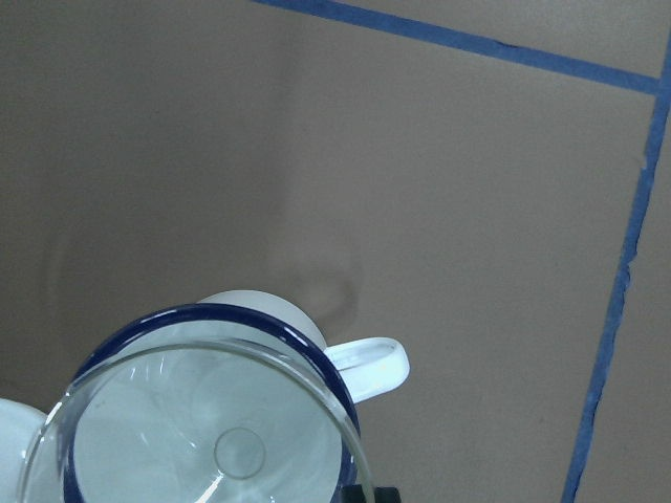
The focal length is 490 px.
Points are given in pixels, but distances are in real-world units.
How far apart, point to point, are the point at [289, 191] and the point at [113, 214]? roughly 0.097 meters
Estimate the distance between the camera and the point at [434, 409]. roughly 0.280 meters
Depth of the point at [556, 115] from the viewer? roughly 0.274 meters
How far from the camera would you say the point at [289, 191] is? roughly 0.270 meters
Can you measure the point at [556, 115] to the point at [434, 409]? roughly 0.180 meters
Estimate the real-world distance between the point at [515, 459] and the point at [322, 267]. roughly 0.159 meters
